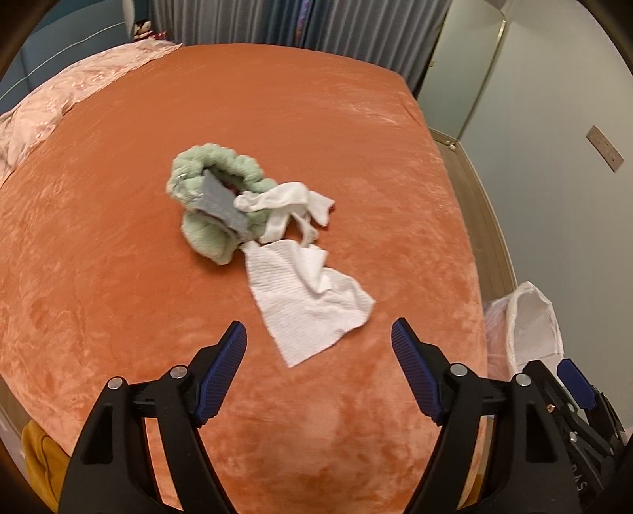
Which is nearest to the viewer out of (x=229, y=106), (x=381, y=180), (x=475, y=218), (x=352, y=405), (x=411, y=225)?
(x=352, y=405)

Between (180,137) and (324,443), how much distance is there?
58.4 cm

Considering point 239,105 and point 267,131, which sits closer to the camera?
point 267,131

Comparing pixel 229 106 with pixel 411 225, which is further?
pixel 229 106

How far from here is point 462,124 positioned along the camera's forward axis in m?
1.601

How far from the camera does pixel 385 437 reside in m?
0.212

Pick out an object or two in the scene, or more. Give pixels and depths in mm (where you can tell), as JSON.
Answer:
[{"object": "crumpled white paper towel", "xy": [307, 303], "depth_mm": 280}, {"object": "orange bed cover", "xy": [277, 131], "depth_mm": 468}, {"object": "pink quilt", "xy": [52, 107]}, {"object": "white bag", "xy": [526, 320]}, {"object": "grey sock", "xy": [220, 200], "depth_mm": 242}, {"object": "fluffy green cloth", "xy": [206, 233], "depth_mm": 250}]

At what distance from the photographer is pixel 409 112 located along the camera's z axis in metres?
0.676

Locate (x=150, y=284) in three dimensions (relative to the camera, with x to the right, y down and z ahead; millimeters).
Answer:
(-212, 36, 254)

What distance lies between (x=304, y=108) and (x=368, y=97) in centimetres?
28.8

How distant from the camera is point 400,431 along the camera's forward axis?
8.51 inches

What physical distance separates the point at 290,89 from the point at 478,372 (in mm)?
816

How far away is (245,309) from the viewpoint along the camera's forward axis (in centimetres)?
26.8

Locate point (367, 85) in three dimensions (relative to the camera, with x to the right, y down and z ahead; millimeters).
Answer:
(192, -655, 753)

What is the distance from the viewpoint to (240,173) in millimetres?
315

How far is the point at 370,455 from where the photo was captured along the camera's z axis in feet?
0.649

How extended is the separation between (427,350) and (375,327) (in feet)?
0.681

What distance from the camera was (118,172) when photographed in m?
0.339
